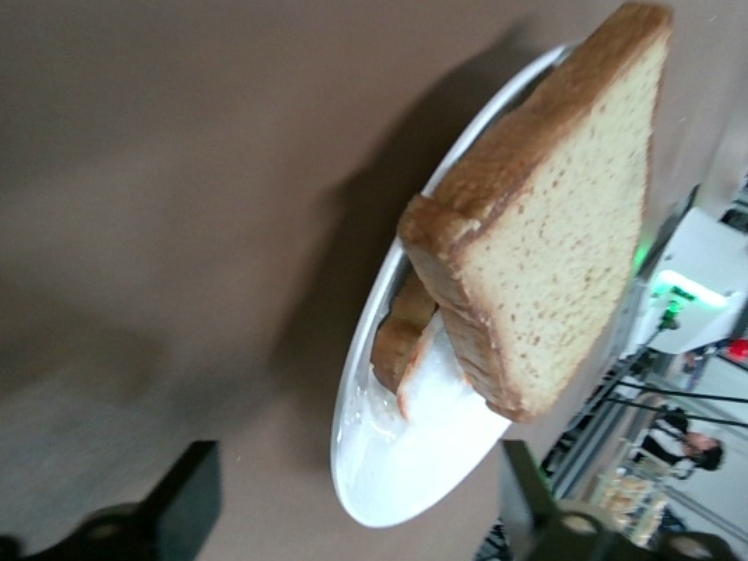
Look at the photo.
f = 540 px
shift to point the fingers at the bread at (522, 242) (inches; count right and down as positive)	1.9, -2.6
the white plate at (394, 466) L/R of the fingertips	right
the white plate at (394, 466) vert. offset from the gripper's centerline, wrist cam (inches; positive means down)	1.7
TCP to the white plate at (394, 466) along tool axis (inches)	3.1
